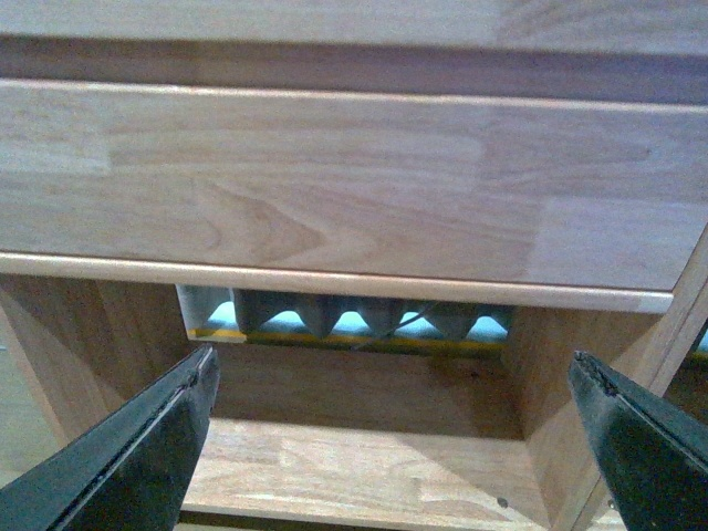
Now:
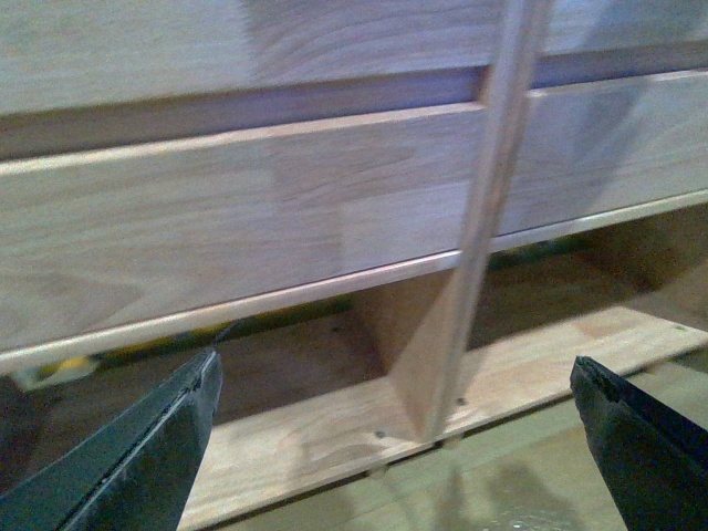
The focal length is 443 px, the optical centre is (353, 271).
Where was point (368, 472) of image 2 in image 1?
out of view
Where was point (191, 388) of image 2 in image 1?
on the gripper
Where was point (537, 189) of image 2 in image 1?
out of view
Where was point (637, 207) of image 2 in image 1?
out of view
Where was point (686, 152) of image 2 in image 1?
out of view
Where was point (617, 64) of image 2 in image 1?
out of view
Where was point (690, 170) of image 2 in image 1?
out of view
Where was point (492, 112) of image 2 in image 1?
out of view
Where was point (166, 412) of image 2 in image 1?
on the gripper
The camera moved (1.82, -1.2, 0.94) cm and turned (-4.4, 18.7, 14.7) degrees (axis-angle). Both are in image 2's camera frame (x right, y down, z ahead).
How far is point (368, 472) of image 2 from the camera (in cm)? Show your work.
In image 1: out of view, so can't triangulate
Estimated depth ≈ 68.4 cm
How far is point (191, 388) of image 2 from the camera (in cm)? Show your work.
In image 1: it moves with the camera, so can't triangulate
Estimated depth ≈ 8.4 cm
